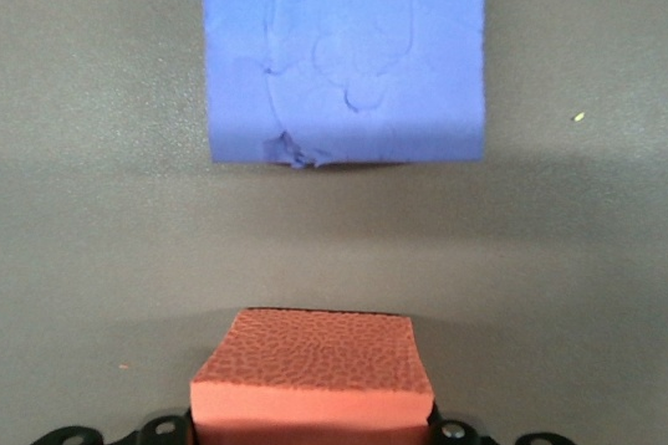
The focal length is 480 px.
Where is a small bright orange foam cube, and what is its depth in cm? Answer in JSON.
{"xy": [310, 382], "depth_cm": 12.1}
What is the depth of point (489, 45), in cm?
16.3
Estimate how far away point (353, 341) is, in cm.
14.9
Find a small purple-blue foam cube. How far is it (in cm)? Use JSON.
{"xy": [343, 37], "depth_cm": 10.4}
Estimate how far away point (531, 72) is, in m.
0.16
